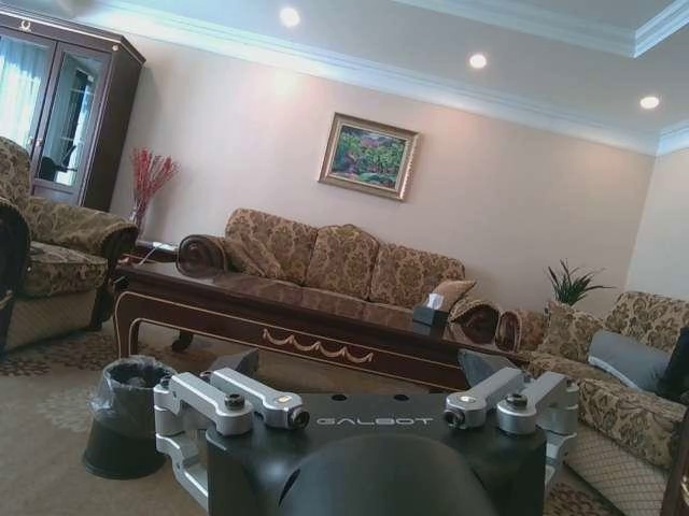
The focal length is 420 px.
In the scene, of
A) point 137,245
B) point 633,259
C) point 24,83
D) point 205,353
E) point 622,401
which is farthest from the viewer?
point 633,259

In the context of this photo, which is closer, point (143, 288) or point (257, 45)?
point (143, 288)

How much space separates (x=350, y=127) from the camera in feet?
12.58

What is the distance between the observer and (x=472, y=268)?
152.62 inches

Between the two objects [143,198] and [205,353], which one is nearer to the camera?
[205,353]

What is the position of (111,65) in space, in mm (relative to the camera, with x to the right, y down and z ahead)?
(-1852, -1596, 3384)

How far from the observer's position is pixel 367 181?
12.642 feet

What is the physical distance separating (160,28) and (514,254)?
12.556 ft

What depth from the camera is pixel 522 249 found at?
152.66 inches

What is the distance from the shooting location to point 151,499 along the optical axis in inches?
43.85

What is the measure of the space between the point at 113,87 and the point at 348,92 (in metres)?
1.99

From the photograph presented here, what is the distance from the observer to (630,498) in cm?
154.9

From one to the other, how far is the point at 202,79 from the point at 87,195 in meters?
1.44

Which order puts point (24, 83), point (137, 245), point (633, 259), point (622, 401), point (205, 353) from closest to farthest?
point (622, 401)
point (205, 353)
point (137, 245)
point (24, 83)
point (633, 259)

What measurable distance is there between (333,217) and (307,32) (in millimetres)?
1593

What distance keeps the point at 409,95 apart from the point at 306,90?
0.94 metres

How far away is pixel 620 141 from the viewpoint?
3879 mm

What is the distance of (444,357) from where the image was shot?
5.650 feet

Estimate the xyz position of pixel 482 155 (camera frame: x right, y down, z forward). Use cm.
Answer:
(131.6, -97.4, 385.9)

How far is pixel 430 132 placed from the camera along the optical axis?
3848 mm

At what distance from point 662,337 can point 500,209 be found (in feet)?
6.07

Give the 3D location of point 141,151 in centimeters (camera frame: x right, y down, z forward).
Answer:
(-169.0, -94.2, 357.4)
